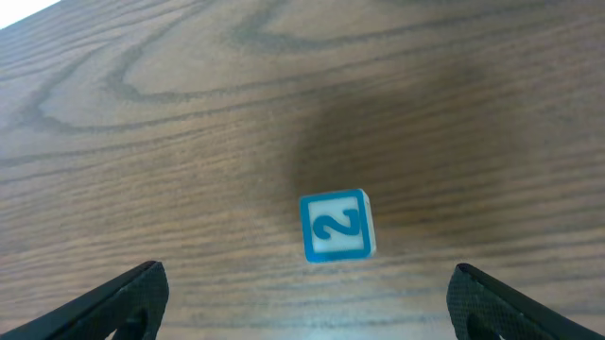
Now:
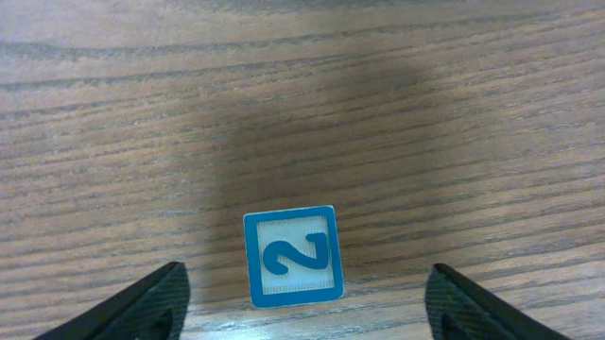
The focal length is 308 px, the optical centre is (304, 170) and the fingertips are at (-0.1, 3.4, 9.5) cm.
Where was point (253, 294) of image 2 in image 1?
[307, 253]
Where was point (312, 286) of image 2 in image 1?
[348, 248]
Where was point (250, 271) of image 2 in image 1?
[304, 237]
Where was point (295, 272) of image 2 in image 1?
[335, 237]
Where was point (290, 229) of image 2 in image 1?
[332, 206]
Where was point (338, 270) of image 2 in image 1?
[367, 237]
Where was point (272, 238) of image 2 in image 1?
[319, 213]
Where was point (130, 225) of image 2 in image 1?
[226, 213]
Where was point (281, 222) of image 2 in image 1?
[325, 201]
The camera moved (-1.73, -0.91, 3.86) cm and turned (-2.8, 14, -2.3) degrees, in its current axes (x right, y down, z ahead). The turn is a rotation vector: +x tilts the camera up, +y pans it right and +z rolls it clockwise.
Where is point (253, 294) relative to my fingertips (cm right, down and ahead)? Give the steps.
In image 1: (307, 253)
Lens distortion: small
With the camera's turn undone = (307, 253) rotated by (2.8, -14, 2.3) degrees = (228, 238)
Disparity in y = 238 - 294 = -56 px
Pixels from centre = 238 - 170 = 68 px
Depth = (focal length × move down - pixels from centre × move ahead) / disparity = (308 × (-0.91) - 68 × 3.86) / (-56) = (-280.28 - 262.48) / (-56) = -542.76 / (-56) = 9.7 cm
Right of the camera = (x - centre x) × depth / focal length = (253 - 304) × 9.7 / 308 = -1.6 cm
Down from the camera = (y - centre y) × depth / focal length = (294 - 170) × 9.7 / 308 = 3.9 cm
From the fingertips = (right, down, depth) - fingertips = (-1.6, 3.9, 9.7) - (-0.1, 3.4, 9.5) = (-1.5, 0.5, 0.2) cm
Between the fingers? yes
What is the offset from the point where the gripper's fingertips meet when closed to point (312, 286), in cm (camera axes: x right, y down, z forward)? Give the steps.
In image 1: (348, 248)
Lens distortion: small
With the camera's turn undone = (348, 248) rotated by (2.8, -14, 2.3) degrees = (269, 232)
Disparity in y = 232 - 286 = -54 px
Pixels from centre = 232 - 170 = 62 px
Depth = (focal length × move down - pixels from centre × move ahead) / disparity = (308 × (-0.91) - 62 × 3.86) / (-54) = (-280.28 - 239.32) / (-54) = -519.6 / (-54) = 9.6 cm
Right of the camera = (x - centre x) × depth / focal length = (312 - 304) × 9.6 / 308 = 0.2 cm
Down from the camera = (y - centre y) × depth / focal length = (286 - 170) × 9.6 / 308 = 3.6 cm
From the fingertips = (right, down, depth) - fingertips = (0.2, 3.6, 9.6) - (-0.1, 3.4, 9.5) = (0.3, 0.2, 0.1) cm
Between the fingers? yes
